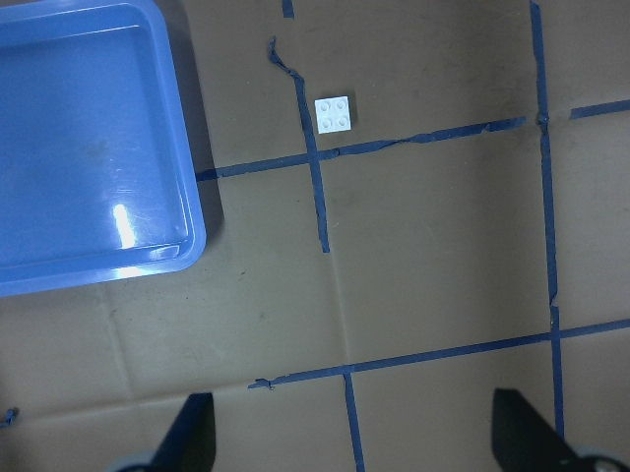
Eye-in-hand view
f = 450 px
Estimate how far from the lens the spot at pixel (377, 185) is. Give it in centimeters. Approx. 47.5 centimeters.
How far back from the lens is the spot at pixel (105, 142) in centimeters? Approx. 45.8 centimeters.
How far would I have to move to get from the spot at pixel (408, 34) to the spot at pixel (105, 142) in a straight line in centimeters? Approx. 32.0 centimeters.
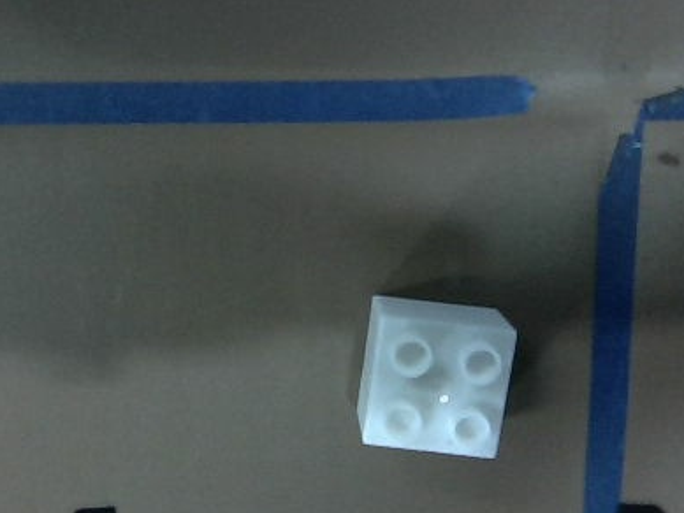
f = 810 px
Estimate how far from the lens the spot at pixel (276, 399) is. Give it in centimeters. Approx. 20.3 centimeters.
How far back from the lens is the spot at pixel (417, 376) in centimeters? Approx. 18.5 centimeters.
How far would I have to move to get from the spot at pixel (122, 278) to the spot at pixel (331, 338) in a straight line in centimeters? Approx. 5.3 centimeters.
